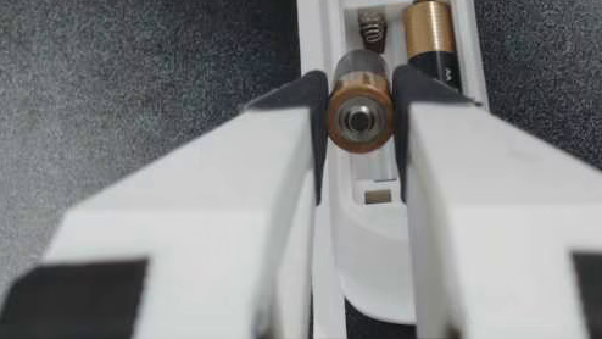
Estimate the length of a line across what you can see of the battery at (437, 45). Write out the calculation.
Actual size ~ 1.3 cm
Endpoints: (408, 50), (455, 43)
Size in pixels = sqrt((455 - 408)**2 + (50 - 43)**2) = 48 px
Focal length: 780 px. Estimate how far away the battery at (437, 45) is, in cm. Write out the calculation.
Depth = focal length * actual size / size in pixels = 780 * 1.3 / 48 = 21.1 cm
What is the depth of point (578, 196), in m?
0.070
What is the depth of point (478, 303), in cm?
5.8
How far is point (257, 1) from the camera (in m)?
0.247
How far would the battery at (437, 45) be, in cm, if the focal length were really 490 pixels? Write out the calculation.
Depth = focal length * actual size / size in pixels = 490 * 1.3 / 48 = 13.3 cm
